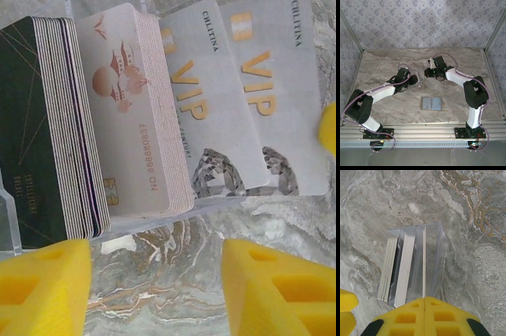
Is the end VIP card at x=280, y=97 inside 110 mm of the manipulator's finger tips?
Answer: Yep
